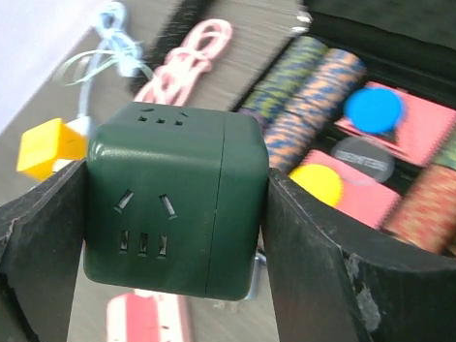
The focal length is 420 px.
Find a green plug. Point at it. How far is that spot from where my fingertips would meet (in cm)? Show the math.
Where the fingertips would meet: pixel (174, 172), depth ≈ 14.9 cm
Green plug: pixel (176, 158), depth ≈ 12.6 cm
Ahead = object depth - fingertip depth = 12.6 - 14.9 = -2.3 cm
Right of the fingertips ≈ 0.1 cm
Down from the fingertips ≈ -0.7 cm
Distance = √(ahead² + right² + down²) = √((-2.3)² + 0.1² + (-0.7)²) = 2.4 cm
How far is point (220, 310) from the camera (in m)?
0.402
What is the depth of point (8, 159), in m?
0.685
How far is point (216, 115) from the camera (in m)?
0.154
